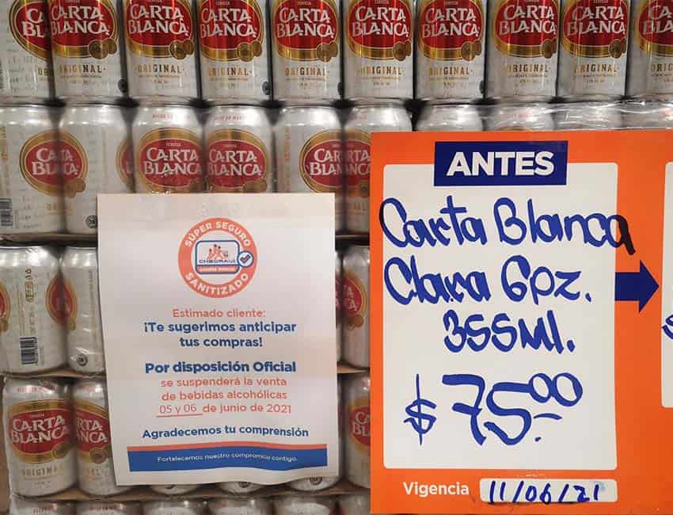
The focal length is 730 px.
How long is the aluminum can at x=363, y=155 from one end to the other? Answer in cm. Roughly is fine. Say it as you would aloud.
Twelve centimetres.
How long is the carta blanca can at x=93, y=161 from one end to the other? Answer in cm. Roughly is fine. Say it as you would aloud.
Twelve centimetres.
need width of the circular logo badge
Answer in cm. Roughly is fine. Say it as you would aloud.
Seven centimetres.
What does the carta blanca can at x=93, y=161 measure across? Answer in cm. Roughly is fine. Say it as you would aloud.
Seven centimetres.
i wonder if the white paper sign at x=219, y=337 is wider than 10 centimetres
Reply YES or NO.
YES.
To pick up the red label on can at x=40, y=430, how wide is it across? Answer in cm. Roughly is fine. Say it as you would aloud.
Six centimetres.
